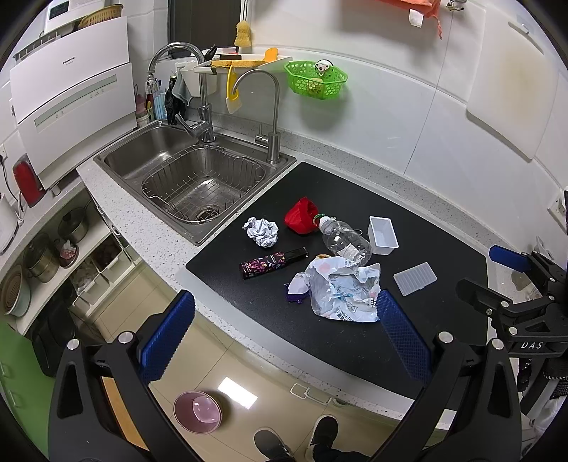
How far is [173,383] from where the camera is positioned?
80.8cm

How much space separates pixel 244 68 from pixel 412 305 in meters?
0.61

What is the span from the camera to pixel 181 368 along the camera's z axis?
0.87m

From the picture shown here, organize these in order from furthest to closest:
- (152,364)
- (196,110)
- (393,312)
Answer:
(196,110) > (393,312) > (152,364)

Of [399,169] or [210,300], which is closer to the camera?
[210,300]

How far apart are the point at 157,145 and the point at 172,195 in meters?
0.41

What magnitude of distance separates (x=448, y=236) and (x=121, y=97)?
127.8 cm

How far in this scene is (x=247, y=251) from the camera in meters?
0.40

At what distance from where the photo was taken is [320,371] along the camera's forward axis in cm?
27.0

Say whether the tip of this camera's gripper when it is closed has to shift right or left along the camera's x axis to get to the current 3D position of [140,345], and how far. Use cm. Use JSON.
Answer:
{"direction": "left", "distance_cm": 5.5}

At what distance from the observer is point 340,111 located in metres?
0.52

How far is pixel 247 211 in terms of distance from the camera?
0.47 metres

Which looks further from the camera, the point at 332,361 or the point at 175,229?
the point at 175,229

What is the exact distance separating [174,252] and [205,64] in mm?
527

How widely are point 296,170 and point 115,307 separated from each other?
53.44 inches

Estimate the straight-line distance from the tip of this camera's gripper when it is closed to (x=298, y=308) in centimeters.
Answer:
22.8

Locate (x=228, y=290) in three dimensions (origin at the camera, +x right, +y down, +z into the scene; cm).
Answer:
(-9.2, 10.1, 34.7)

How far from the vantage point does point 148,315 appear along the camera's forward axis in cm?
103.6

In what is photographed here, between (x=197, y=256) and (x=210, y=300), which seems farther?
(x=197, y=256)

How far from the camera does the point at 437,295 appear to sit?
1.183ft

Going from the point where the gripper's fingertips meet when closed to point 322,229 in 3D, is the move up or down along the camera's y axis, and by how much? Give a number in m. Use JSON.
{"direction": "up", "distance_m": 0.036}

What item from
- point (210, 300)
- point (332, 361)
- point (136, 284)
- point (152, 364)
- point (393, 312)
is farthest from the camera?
point (136, 284)

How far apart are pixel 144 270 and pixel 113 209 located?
0.96 m

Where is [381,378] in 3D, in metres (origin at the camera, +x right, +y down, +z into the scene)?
(0.153, 0.233, 0.258)

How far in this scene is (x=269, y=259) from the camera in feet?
1.21

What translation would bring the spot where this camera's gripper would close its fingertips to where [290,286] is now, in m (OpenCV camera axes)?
(0.012, 0.056, 0.209)

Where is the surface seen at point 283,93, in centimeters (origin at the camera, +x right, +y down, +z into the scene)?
(-0.1, -41.4, 57.1)
